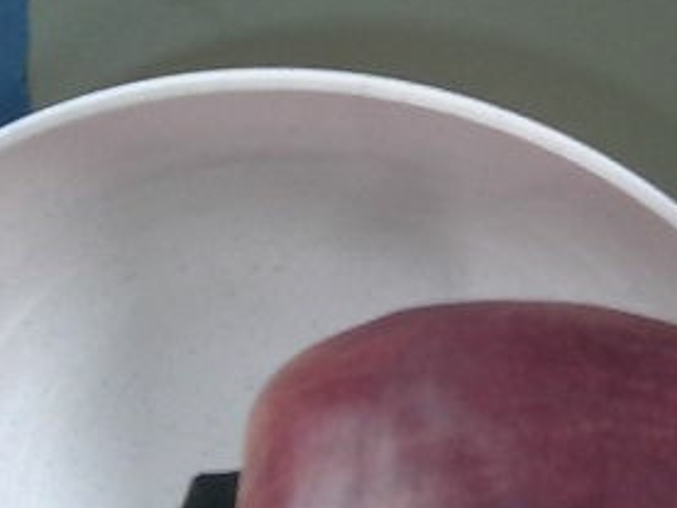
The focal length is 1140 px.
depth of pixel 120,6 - 20 cm
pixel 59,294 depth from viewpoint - 21 cm
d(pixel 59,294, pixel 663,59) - 11 cm
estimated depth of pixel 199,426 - 22 cm
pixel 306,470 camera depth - 13 cm
